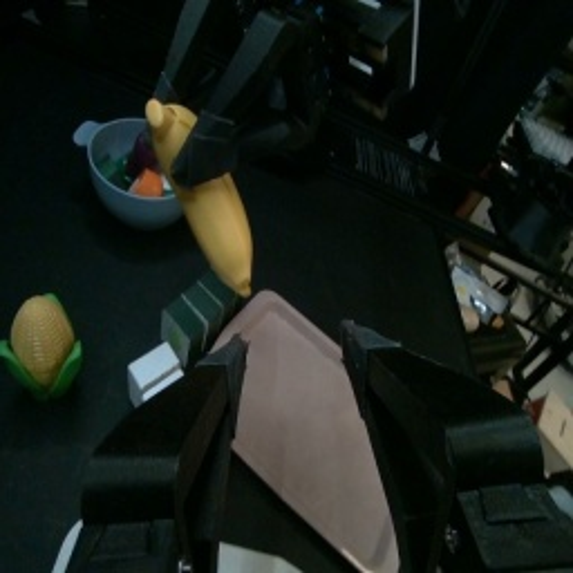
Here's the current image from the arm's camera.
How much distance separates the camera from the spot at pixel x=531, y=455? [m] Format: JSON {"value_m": 0.071}
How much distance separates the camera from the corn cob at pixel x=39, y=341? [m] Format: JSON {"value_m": 0.244}
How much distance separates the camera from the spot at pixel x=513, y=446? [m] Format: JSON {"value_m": 0.072}
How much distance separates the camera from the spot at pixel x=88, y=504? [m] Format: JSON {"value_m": 0.068}
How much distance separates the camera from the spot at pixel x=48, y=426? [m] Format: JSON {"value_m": 0.278}
